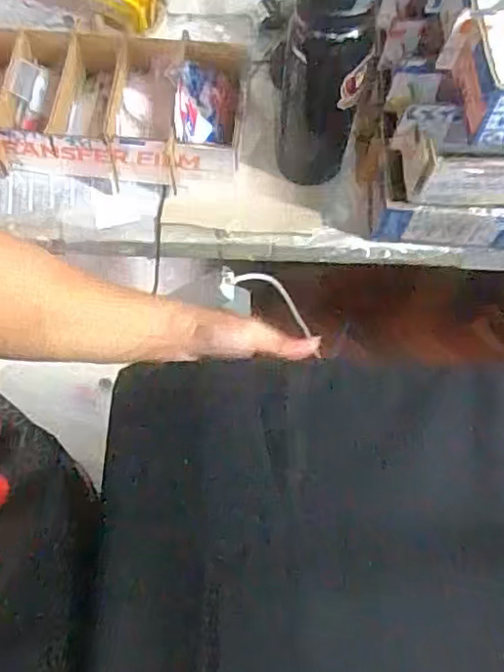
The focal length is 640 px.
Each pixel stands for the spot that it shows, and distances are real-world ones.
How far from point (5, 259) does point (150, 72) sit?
0.397m

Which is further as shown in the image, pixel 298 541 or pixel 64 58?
pixel 64 58

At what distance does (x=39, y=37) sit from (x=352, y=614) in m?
0.682

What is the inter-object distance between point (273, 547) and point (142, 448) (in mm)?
118

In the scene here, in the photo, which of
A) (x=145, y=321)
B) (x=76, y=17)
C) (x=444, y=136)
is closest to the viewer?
(x=145, y=321)

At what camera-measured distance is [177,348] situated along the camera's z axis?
54.0cm

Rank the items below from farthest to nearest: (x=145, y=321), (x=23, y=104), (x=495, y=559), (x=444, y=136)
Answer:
(x=23, y=104) → (x=444, y=136) → (x=145, y=321) → (x=495, y=559)

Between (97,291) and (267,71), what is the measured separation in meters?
0.430

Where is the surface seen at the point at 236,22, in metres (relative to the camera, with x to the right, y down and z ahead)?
(-0.021, -0.434, 0.824)

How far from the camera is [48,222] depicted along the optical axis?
71.1cm

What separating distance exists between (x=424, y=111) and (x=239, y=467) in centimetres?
37.3

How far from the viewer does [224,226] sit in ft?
2.345

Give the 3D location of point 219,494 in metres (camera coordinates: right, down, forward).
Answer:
(-0.026, 0.111, 0.490)

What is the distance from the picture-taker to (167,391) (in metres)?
0.522

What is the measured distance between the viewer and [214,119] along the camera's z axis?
717 mm

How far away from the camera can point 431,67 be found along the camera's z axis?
61.3cm

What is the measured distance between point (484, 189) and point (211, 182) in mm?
289

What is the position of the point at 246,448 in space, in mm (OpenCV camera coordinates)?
(-6, 80, 501)

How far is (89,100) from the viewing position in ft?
2.432

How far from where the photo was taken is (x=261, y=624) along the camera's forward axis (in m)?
0.467

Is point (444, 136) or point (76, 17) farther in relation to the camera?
point (76, 17)

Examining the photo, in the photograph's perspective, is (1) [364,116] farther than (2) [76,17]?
No

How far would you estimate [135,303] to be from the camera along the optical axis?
51.9 centimetres
